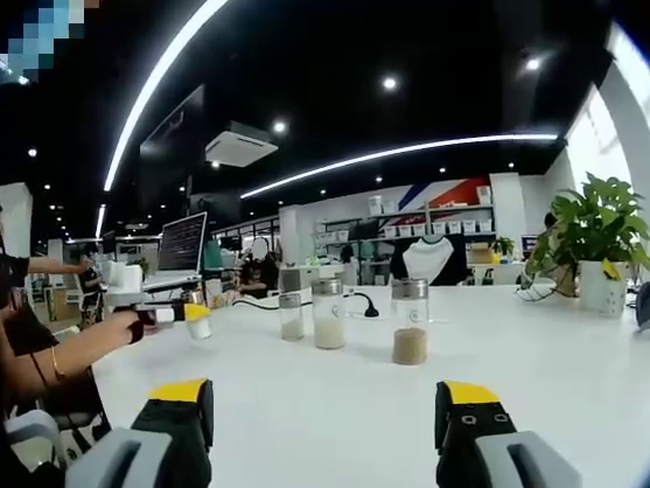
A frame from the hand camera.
Compare the depth of the seasoning bottle @ <411, 313> and the small bottle @ <328, 299>; which is closer to the camera? Answer in a sentence.
Answer: The nearer one is the seasoning bottle.
longest dimension the small bottle @ <328, 299>
Use millimeters. Answer in a sentence.
Answer: I'd say 120 mm.
need width of the small bottle @ <328, 299>
Use millimeters. Answer in a sentence.
Answer: That'd be about 52 mm.
Find the depth of the plant @ <504, 244>. Use millimeters. Answer in a sentence.
Answer: Its depth is about 2397 mm.
